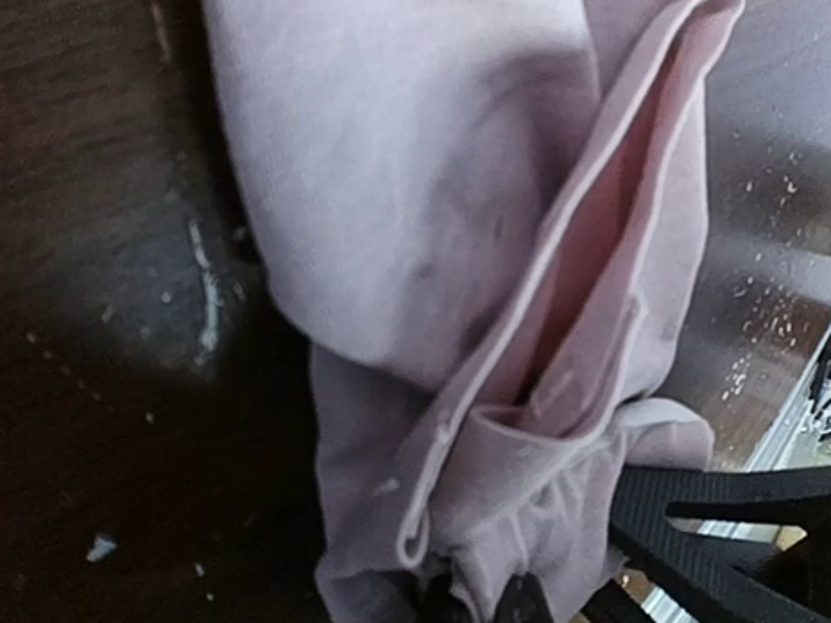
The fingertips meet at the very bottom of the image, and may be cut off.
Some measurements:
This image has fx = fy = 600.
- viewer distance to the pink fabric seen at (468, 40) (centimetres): 7
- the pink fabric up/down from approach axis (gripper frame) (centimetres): 9 up
